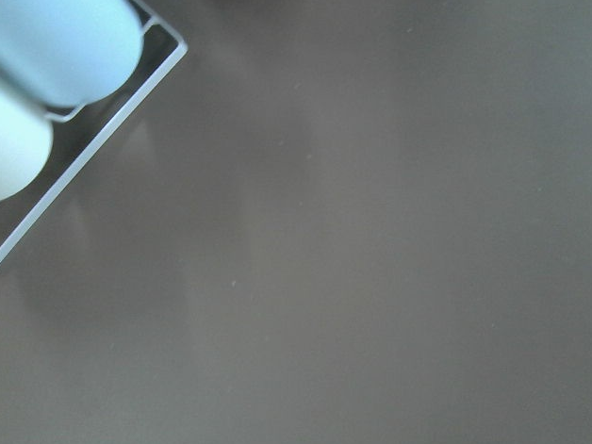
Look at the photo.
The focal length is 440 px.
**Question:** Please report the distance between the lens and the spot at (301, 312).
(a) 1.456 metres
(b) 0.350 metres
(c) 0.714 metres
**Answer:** b

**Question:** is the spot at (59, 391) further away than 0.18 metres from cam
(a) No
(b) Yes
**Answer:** b

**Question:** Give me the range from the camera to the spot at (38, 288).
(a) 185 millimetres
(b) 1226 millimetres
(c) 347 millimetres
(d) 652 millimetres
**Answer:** c

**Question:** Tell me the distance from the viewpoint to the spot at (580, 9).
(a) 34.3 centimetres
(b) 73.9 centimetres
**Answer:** a

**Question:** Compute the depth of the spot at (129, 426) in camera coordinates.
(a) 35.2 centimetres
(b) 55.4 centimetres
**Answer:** a

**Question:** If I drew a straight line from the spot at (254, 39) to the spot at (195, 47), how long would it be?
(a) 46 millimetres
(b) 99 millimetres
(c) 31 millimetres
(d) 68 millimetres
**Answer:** a

